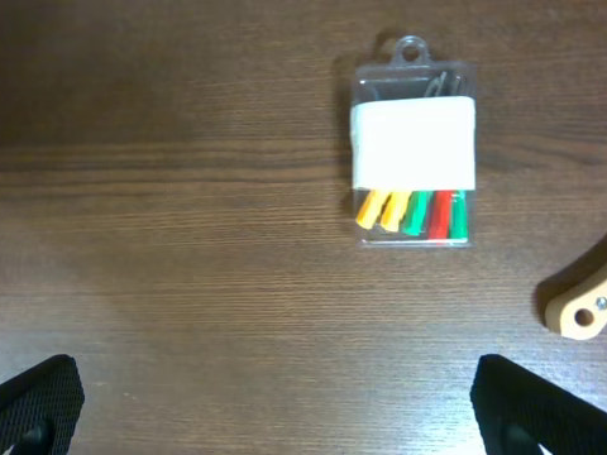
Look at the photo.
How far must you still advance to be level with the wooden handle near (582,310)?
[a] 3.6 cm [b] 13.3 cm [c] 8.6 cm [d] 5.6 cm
[b] 13.3 cm
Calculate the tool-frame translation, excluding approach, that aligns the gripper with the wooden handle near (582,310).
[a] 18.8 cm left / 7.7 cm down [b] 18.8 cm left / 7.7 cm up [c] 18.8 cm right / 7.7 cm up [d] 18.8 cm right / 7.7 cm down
[d] 18.8 cm right / 7.7 cm down
